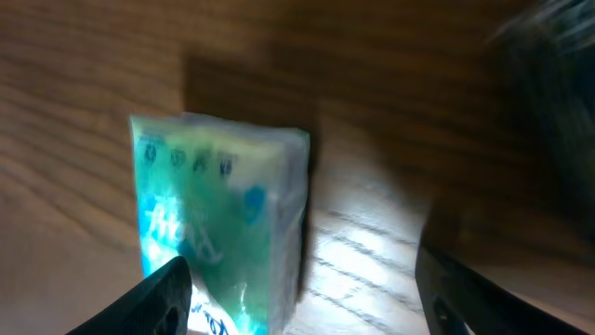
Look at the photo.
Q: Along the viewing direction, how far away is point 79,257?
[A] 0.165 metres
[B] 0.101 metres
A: A
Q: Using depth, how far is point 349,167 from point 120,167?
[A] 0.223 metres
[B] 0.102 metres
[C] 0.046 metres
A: B
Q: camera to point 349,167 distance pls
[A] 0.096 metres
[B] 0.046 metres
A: A
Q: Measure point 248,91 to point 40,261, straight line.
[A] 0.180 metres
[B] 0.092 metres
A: A
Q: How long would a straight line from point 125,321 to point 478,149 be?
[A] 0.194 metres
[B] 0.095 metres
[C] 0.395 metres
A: B
